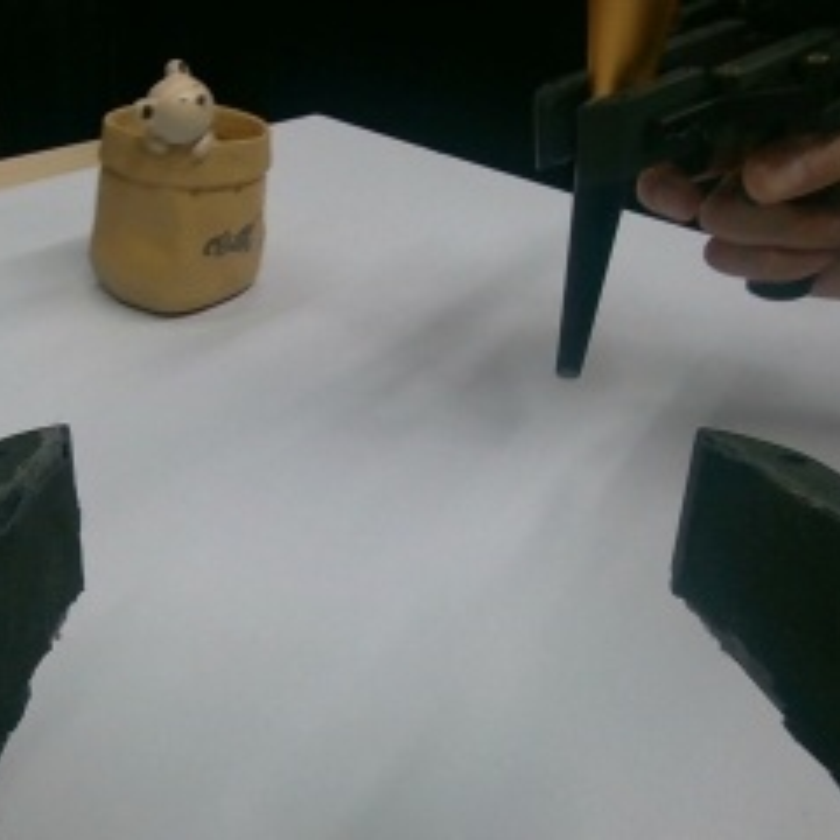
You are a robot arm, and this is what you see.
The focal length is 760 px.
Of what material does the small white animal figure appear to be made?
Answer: Glazed ceramic or a similar glossy material
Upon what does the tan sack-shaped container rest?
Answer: The white tabletop
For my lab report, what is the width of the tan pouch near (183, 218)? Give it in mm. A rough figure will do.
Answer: 73 millimetres
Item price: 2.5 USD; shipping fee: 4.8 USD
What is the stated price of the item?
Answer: 2.5 USD
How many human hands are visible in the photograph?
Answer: One
